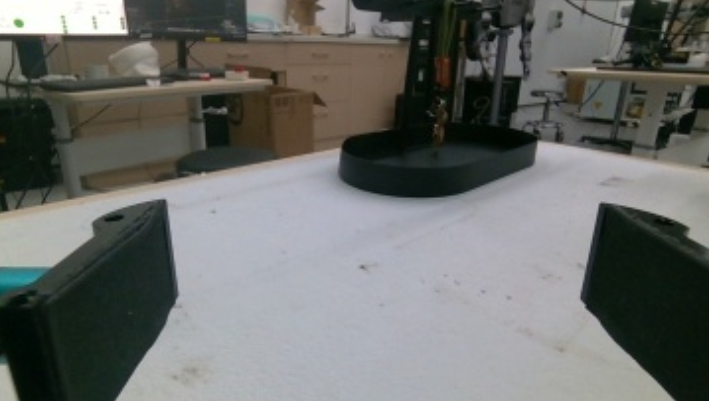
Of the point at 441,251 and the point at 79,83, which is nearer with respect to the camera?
the point at 441,251

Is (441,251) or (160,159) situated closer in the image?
(441,251)

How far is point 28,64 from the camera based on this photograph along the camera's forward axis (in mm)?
1425

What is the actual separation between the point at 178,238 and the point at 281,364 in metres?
0.161

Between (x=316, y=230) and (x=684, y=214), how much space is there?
1.078 feet

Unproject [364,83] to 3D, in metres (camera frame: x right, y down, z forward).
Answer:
(0.071, -0.892, 3.277)

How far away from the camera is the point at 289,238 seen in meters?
0.318

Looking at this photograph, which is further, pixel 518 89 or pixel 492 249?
pixel 518 89

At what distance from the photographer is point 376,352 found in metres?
0.203

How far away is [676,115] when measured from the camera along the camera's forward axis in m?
2.539

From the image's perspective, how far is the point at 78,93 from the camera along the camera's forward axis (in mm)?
1214

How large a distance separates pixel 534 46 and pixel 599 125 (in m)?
1.128

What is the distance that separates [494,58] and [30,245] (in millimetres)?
3835

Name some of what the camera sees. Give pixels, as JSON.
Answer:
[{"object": "tray", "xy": [437, 162]}]

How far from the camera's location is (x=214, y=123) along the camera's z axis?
2.600 m

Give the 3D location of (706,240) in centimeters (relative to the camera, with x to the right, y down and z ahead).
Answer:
(27.1, 3.0, 34.1)

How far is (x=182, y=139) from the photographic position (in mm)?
1967

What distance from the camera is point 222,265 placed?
0.276 metres
